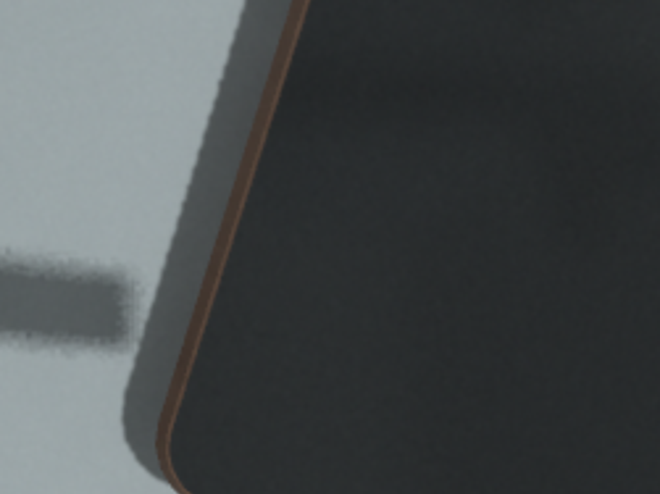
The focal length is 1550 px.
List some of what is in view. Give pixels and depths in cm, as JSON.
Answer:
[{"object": "phone", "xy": [571, 208], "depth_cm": 18.5}]

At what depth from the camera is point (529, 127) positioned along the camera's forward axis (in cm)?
18.2

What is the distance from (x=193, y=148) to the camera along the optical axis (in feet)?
0.633

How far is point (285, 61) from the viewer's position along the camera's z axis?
0.594ft

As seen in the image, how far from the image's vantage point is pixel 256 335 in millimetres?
191

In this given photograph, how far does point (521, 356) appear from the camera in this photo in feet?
0.627
